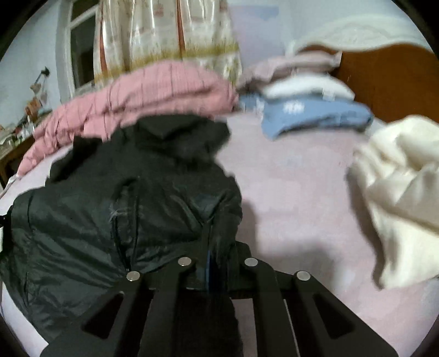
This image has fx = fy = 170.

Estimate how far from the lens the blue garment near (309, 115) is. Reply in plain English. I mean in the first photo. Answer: The depth is 39.5 centimeters.
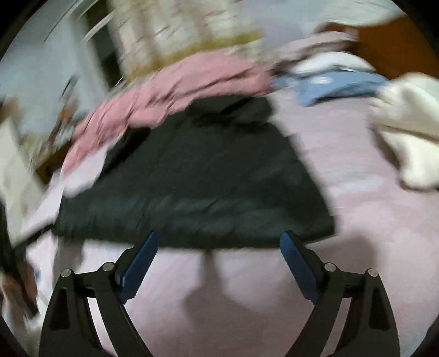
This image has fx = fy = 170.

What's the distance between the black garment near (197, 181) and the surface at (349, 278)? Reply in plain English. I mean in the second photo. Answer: Roughly 21.9 centimeters in a straight line.
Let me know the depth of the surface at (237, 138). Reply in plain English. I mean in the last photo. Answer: Looks like 33.4 centimeters.
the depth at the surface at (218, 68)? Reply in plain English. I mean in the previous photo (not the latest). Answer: I'd say 100.6 centimeters.
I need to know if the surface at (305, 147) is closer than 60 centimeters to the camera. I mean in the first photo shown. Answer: yes
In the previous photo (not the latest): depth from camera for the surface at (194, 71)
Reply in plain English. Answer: About 56.6 centimeters from the camera.
